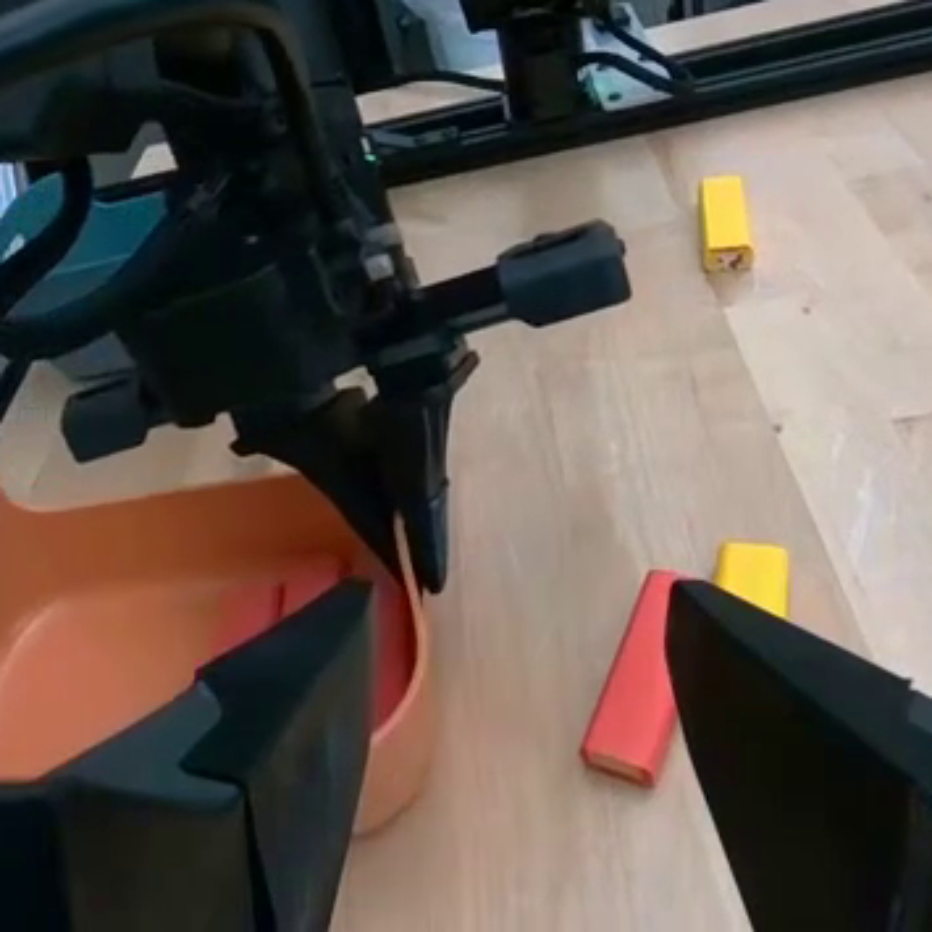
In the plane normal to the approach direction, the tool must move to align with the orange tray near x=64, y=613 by 7.1 in to the left and 5.4 in down.
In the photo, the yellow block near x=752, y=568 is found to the right of the gripper.
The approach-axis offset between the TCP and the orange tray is 9.0 in.
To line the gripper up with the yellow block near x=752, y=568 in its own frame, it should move 3.8 in to the right and 3.4 in down.
